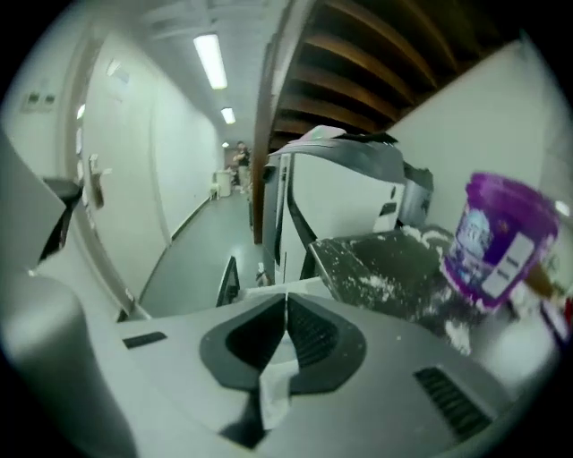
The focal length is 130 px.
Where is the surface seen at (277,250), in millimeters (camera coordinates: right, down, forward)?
(-45, 127, 683)

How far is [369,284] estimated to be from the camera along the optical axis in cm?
13.1

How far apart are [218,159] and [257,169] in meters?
3.656

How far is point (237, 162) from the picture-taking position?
4076 mm

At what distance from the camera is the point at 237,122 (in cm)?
363.2

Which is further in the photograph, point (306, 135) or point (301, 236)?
point (306, 135)

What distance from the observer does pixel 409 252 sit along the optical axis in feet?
0.611

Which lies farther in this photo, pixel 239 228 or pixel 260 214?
pixel 239 228

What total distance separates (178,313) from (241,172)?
13.780 feet

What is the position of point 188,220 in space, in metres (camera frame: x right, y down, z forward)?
(-1.784, -0.090, 2.159)

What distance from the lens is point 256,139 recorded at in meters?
1.205

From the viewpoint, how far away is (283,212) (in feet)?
1.945

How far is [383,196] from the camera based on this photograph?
386mm

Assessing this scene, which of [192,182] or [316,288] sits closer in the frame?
[316,288]

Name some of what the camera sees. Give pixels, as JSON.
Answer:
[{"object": "thin white strip", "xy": [273, 394]}]

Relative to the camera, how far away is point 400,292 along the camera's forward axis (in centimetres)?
11.5

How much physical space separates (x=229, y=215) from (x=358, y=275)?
9.013ft

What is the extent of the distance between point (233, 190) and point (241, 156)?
1182mm
